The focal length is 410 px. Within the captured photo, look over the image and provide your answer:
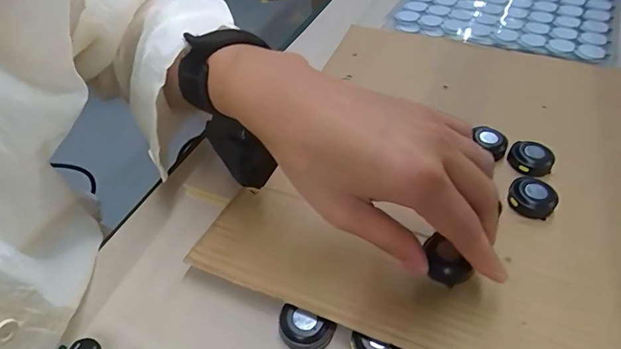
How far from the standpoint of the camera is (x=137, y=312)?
0.793 feet

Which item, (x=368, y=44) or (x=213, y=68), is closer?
(x=213, y=68)

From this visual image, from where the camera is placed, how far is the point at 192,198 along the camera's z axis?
30.0cm

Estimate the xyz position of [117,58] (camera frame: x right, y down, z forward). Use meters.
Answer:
(-0.137, -0.082, 0.288)

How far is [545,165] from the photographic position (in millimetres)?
298

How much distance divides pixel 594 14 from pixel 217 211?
47.5 cm

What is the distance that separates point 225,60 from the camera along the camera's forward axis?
226mm

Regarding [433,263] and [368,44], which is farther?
[368,44]

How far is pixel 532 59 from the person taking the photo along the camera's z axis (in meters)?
0.424

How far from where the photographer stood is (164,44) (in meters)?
0.244

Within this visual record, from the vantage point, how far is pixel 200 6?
0.907 ft

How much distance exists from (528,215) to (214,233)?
0.213 metres

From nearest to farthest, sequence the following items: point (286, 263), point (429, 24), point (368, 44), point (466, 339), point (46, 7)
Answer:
point (46, 7)
point (466, 339)
point (286, 263)
point (429, 24)
point (368, 44)

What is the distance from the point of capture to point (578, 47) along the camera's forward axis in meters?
0.417

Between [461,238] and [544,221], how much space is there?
11.7cm

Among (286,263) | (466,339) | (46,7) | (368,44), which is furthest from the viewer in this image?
(368,44)

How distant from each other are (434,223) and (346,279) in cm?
7.0

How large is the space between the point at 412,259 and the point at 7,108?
0.213 metres

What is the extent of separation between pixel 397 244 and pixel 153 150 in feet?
0.535

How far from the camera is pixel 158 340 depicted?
23.1cm

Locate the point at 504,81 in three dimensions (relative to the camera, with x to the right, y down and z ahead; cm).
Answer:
(21.9, -10.5, 45.8)

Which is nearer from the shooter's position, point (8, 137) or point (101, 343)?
point (8, 137)

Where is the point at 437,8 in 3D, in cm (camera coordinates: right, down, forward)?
(15.2, -19.8, 48.6)
